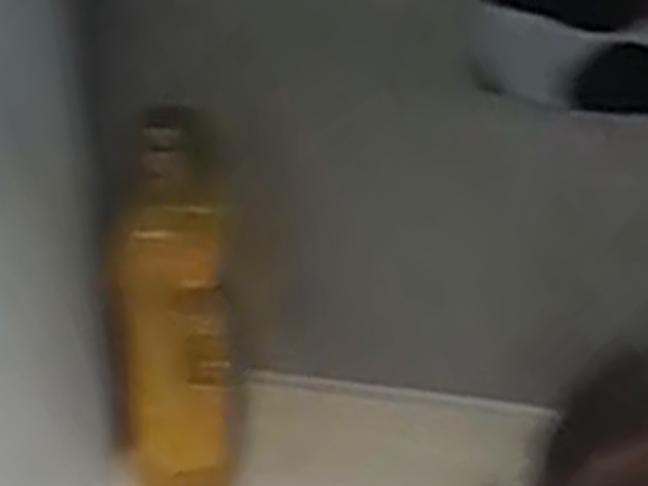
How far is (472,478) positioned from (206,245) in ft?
0.863

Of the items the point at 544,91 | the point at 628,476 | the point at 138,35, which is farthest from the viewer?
the point at 138,35

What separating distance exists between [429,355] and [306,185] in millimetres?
173

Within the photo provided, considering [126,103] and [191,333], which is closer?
[191,333]

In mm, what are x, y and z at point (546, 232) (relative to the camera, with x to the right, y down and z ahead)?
(160, -7, 944)

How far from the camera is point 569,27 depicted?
85.6 cm

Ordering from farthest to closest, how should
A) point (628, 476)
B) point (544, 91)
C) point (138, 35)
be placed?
1. point (138, 35)
2. point (544, 91)
3. point (628, 476)

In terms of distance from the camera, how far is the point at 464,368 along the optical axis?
992mm

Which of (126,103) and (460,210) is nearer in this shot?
(460,210)

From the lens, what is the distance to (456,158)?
92.1 cm

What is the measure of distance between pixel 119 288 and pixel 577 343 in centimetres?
34.3

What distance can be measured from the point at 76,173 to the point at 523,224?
1.223 feet

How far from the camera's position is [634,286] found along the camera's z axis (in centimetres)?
95.2

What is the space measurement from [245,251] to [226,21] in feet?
0.638

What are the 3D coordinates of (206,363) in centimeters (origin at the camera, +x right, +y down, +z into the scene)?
(-8.3, 8.6, 91.5)

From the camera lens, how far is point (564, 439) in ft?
2.564

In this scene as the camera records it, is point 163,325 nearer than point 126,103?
Yes

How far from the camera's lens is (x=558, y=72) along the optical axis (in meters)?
0.876

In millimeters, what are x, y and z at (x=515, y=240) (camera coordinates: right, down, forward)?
(139, -1, 950)

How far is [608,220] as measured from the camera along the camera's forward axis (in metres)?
0.932

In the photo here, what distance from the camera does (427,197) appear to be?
0.938 metres

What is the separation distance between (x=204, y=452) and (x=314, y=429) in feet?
0.309

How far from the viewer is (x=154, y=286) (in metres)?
0.879
